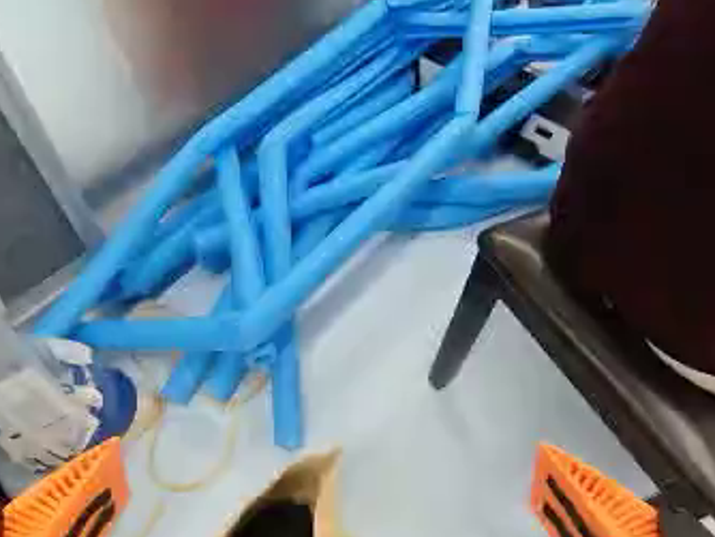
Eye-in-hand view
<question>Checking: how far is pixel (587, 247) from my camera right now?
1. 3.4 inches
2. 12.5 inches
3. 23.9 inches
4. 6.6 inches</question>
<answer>3</answer>
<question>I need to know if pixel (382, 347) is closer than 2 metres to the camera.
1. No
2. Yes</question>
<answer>2</answer>
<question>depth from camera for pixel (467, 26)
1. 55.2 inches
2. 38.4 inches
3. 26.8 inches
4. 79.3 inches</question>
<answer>1</answer>
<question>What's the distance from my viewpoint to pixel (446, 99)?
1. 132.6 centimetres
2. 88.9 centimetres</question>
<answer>1</answer>
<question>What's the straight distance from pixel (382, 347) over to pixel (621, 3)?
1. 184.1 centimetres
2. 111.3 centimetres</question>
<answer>2</answer>
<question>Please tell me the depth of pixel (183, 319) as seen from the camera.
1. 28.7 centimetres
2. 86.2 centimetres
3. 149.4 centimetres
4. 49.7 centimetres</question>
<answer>2</answer>
